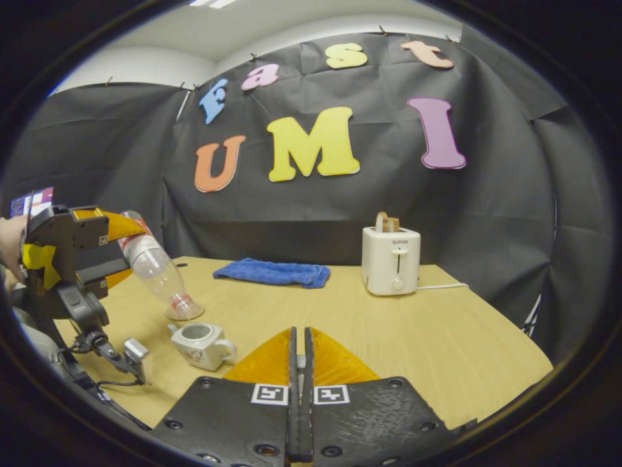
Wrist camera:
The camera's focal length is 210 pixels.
point (399,299) ↔ point (381,249) distance (millimetres) = 142
point (223,350) ↔ point (195,272) distance (millimetres) = 567
point (157,185) ↔ point (325,145) distance (millimetres) = 1023
camera distance point (195,272) minus point (399,299) (millimetres) = 250
point (381,249) z-depth (millimetres) = 437
point (157,185) vs point (223,350) closest = point (223,350)
